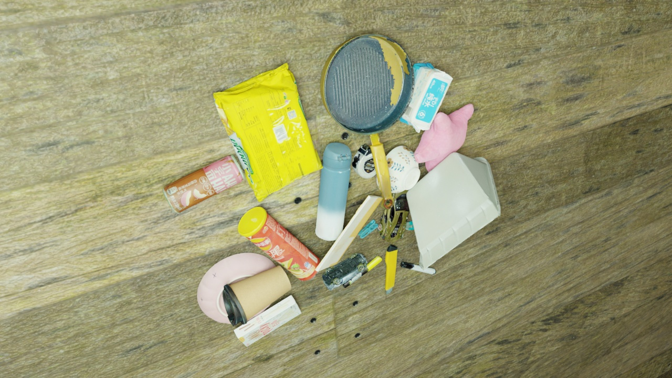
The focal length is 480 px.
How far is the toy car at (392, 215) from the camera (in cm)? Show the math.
Edges: (402, 192), (389, 242)
True size parallel to the image plane ≈ 12.8 cm
Apparent size = √((402 - 389)² + (242 - 192)²) = 52 px
Distance = focal length × true size / apparent size = 480 × 12.8 / 52 = 118.2 cm
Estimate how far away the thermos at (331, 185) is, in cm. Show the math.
Edges: (338, 142), (328, 240)
True size parallel to the image plane ≈ 21.7 cm
Apparent size = √((338 - 328)² + (240 - 142)²) = 99 px
Distance = focal length × true size / apparent size = 480 × 21.7 / 99 = 105.2 cm
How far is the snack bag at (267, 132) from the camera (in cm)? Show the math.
Edges: (249, 78), (292, 181)
True size parallel to the image plane ≈ 21.6 cm
Apparent size = √((292 - 249)² + (181 - 78)²) = 112 px
Distance = focal length × true size / apparent size = 480 × 21.6 / 112 = 92.6 cm
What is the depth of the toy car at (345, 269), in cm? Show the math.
Edges: (324, 283), (366, 259)
True size parallel to the image plane ≈ 12.2 cm
Apparent size = √((366 - 324)² + (283 - 259)²) = 48 px
Distance = focal length × true size / apparent size = 480 × 12.2 / 48 = 122.0 cm
